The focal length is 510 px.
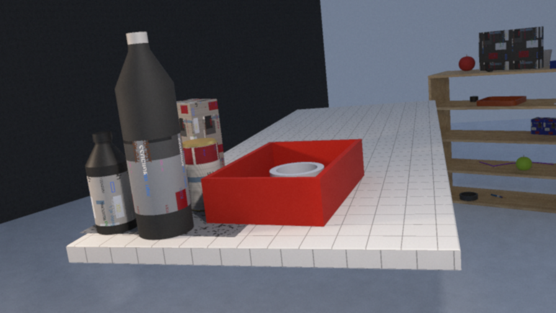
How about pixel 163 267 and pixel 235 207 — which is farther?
pixel 163 267

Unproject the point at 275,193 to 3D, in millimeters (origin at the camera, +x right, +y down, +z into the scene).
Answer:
(-4, 56, 786)

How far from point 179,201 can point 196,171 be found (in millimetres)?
107

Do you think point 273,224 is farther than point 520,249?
No

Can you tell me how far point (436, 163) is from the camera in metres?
1.074

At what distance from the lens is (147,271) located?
2255 millimetres

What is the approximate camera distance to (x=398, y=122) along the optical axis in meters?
1.655

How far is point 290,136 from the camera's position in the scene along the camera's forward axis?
158.6 cm

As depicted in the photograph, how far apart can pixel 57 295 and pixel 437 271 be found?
152.7 centimetres

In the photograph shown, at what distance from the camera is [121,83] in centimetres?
75.1

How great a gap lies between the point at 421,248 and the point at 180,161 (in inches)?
14.80

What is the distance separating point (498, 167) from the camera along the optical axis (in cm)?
265.0

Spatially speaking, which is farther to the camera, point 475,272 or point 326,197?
point 475,272

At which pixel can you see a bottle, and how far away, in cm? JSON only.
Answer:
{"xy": [152, 144], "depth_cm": 75.8}

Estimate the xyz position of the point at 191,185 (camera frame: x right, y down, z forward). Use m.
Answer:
(-0.152, 0.051, 0.899)

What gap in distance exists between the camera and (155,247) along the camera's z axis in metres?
0.762

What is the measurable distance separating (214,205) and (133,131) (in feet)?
0.578

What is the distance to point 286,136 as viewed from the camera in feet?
5.262
